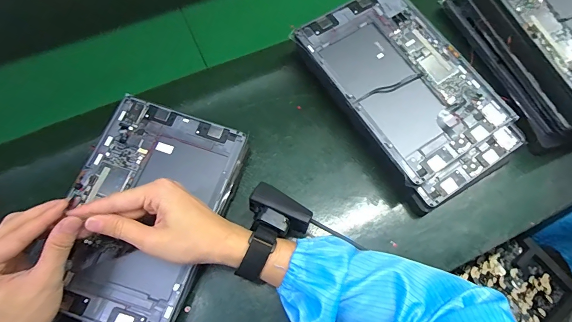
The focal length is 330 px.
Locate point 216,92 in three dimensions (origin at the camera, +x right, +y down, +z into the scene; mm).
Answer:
(-99, -97, 491)

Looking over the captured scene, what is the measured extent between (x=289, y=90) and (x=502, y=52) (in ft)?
1.00

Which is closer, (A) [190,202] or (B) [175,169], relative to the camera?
(A) [190,202]

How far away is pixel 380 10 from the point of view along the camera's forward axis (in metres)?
0.46

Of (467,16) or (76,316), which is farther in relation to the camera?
(467,16)

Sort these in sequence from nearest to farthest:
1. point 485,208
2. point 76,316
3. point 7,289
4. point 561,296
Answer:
1. point 7,289
2. point 76,316
3. point 485,208
4. point 561,296

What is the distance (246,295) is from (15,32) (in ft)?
2.21

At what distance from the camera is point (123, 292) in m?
0.37

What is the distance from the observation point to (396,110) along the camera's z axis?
1.355 feet

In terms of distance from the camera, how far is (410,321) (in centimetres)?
30.0

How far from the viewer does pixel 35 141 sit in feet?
1.55

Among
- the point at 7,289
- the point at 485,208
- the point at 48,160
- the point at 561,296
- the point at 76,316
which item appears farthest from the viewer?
the point at 561,296

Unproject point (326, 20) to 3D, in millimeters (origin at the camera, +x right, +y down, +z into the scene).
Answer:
(56, -190, 455)

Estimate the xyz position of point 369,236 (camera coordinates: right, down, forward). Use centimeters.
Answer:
(10.7, 9.6, 41.2)

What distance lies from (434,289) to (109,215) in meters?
0.33

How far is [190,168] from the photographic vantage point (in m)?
0.43

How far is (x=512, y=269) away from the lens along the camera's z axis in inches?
27.29

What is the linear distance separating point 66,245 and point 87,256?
0.235ft

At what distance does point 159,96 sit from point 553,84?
52.3 cm

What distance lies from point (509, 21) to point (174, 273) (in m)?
0.53

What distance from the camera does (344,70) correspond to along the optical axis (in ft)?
1.40

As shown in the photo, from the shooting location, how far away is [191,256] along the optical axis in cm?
32.5

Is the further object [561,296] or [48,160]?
[561,296]
